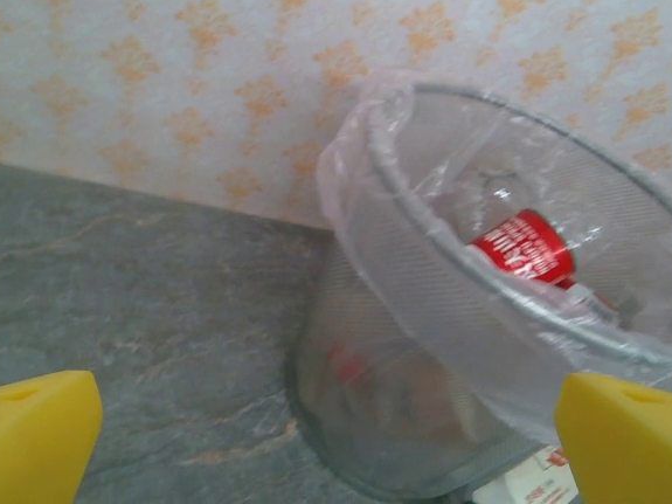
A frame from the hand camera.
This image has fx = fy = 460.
Measured against the claw, the red label at (522, 246) lies right.
In the pointing direction, the distance still to close between the jaws and the red label at (522, 246) is 217 mm.
